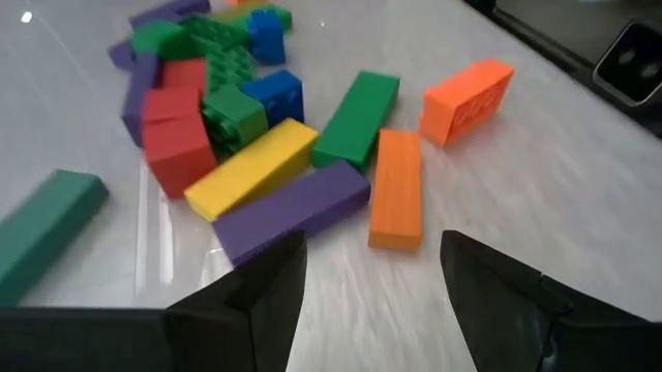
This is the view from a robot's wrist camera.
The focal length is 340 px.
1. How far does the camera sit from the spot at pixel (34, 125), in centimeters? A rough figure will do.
22 cm or so.
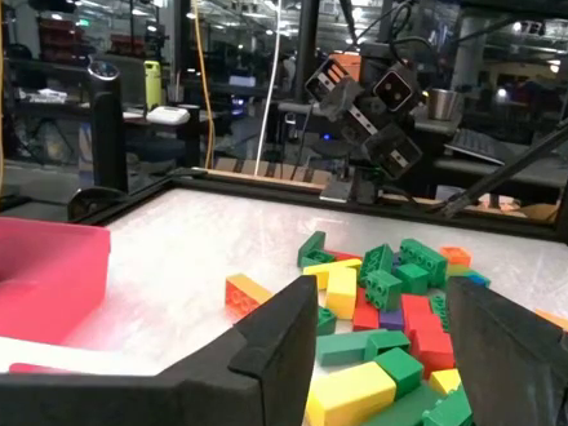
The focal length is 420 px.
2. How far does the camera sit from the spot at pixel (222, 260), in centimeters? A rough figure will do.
51 cm or so.
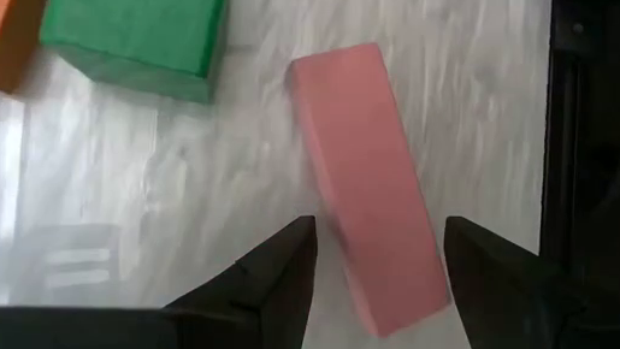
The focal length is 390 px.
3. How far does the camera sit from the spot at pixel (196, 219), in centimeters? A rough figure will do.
11 cm or so.
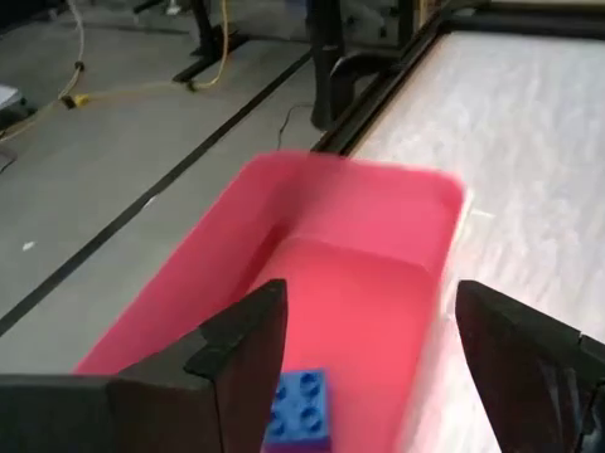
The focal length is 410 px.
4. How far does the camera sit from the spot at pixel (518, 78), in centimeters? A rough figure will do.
40 cm or so.
